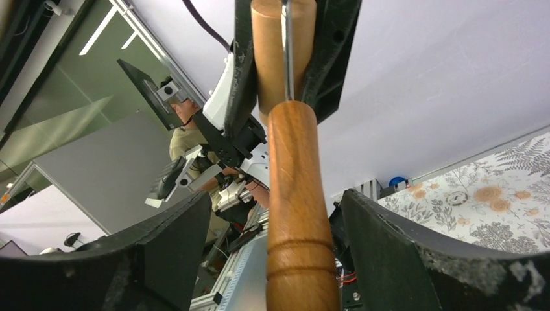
Operator: Can you tell how far the rolling pin is from the camera? (in metres)
Robot: 0.101
